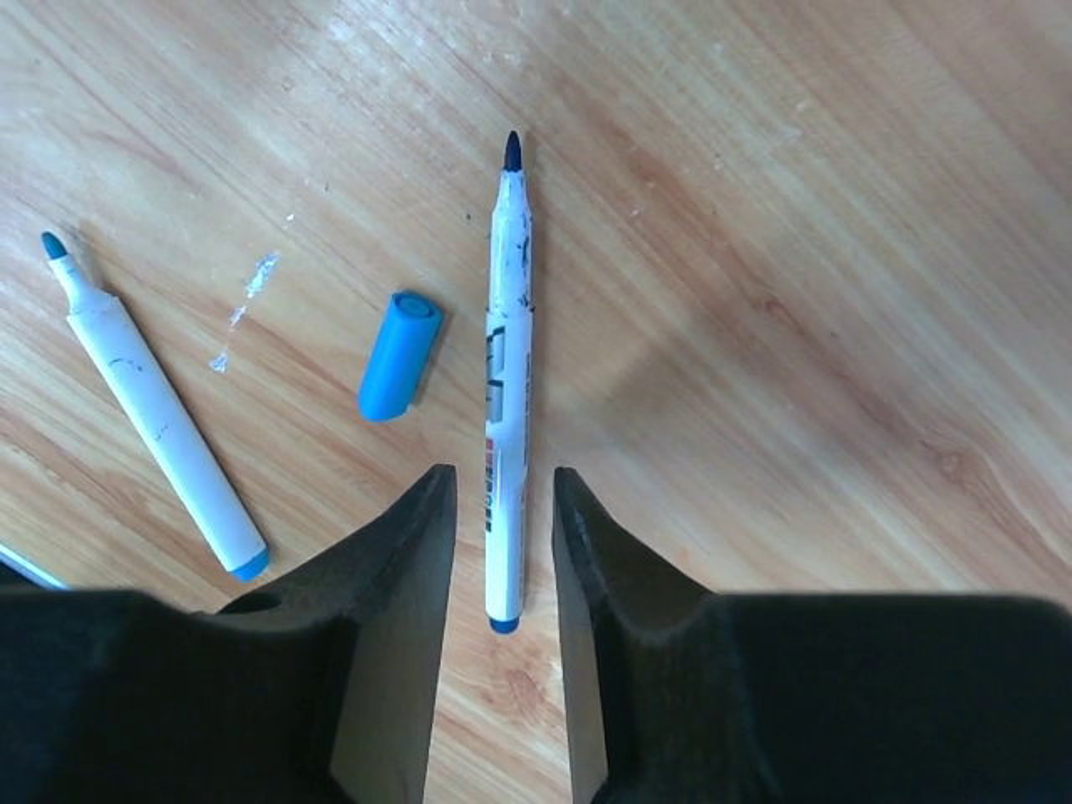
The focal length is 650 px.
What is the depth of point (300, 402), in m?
0.175
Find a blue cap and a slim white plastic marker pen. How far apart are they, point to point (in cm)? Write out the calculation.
Blue cap: pixel (407, 330), depth ≈ 14.4 cm
Slim white plastic marker pen: pixel (97, 319), depth ≈ 16.6 cm
Gap in the image plane ≈ 8.4 cm
Depth gap = 16.6 - 14.4 = 2.2 cm
Distance = √(gap in the image plane² + depth gap²) = √(8.4² + 2.2²) = 8.7 cm
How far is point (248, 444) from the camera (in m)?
0.188
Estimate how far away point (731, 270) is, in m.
0.131
